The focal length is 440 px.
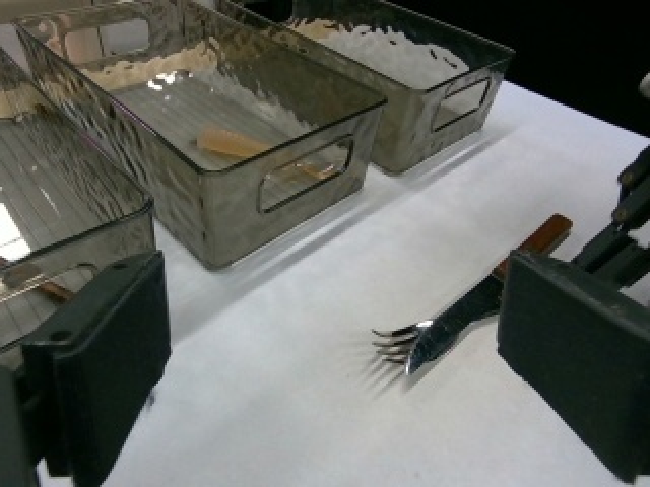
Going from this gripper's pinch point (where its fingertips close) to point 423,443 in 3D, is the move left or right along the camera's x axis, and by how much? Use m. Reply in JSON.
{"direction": "right", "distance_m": 0.044}

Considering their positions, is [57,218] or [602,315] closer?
[602,315]

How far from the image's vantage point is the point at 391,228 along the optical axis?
326 millimetres

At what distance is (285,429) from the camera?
0.209m

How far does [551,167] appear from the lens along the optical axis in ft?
1.367

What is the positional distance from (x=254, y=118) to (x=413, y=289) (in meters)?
0.225

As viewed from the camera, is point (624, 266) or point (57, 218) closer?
point (624, 266)

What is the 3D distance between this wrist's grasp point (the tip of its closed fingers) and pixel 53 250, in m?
0.126

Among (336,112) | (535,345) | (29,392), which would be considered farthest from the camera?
(336,112)

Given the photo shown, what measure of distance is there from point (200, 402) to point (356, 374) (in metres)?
0.082

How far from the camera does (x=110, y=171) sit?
0.724 ft

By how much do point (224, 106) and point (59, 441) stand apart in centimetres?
39.1

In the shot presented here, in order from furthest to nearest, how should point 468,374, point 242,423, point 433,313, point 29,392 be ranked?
point 433,313 → point 468,374 → point 242,423 → point 29,392

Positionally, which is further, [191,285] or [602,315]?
[191,285]

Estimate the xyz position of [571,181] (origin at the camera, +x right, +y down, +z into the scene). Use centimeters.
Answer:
(21.9, -5.5, 40.4)

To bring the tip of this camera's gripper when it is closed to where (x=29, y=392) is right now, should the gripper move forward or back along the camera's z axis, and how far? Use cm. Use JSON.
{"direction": "back", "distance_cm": 5.2}

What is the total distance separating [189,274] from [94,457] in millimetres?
208

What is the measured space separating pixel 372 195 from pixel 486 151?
0.473 ft

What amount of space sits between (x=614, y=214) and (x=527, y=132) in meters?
0.211

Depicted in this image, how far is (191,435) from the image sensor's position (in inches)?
7.89

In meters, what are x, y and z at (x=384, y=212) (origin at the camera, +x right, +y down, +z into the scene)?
(0.045, -0.024, 0.338)

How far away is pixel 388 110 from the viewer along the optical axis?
342mm

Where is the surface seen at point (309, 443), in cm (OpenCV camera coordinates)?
(-0.7, 9.4, 20.6)

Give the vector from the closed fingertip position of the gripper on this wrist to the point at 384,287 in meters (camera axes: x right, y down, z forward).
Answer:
(0.035, 0.020, 0.170)

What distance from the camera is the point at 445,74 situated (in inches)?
17.99

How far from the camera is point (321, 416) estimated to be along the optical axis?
0.216 meters

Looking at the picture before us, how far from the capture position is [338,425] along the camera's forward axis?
0.704 feet
